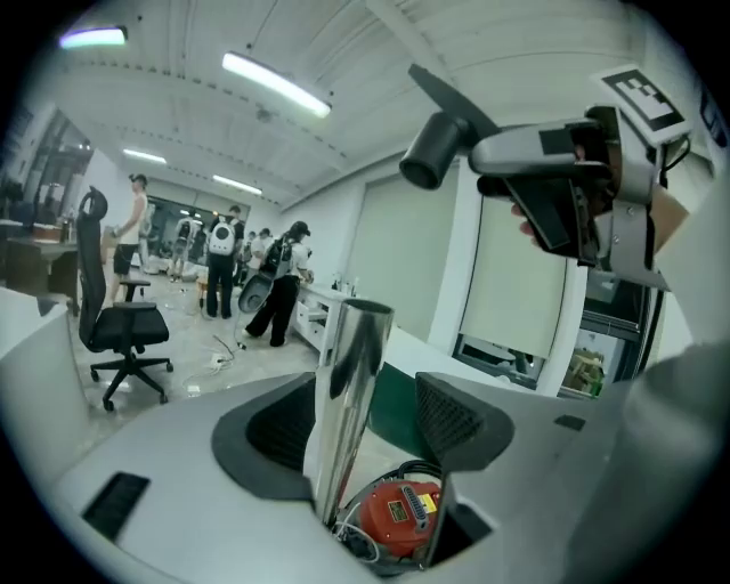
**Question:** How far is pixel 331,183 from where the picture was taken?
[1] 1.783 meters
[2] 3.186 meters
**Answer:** [2]

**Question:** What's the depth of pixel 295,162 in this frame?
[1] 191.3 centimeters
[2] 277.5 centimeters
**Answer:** [2]

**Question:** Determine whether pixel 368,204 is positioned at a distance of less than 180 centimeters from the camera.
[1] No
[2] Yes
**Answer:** [1]

